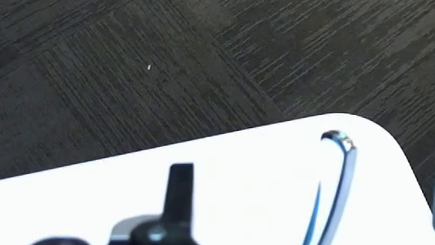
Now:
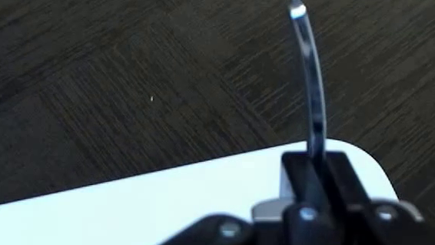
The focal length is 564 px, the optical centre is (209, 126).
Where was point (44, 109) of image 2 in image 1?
[40, 77]
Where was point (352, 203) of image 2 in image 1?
on the gripper
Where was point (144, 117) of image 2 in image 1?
[141, 86]
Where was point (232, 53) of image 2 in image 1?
[231, 21]
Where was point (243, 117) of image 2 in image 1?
[241, 87]
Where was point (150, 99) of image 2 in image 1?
[147, 67]
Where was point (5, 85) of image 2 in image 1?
out of view
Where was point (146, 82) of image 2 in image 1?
[143, 50]
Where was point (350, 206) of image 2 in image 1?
on the gripper
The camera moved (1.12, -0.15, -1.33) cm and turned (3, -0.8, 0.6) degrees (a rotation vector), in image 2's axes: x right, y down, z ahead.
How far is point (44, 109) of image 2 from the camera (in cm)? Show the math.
Match in image 1: (40, 77)
Lens distortion: small
Without the rotation = (40, 77) rotated by (-3, 0.8, -0.6) degrees = (49, 109)
Shift in x = 49 − 44 = 5 px, too small to triangulate
Depth ≈ 108.1 cm
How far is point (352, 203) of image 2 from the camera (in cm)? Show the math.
Match in image 1: it moves with the camera, so can't triangulate
Depth ≈ 13.5 cm
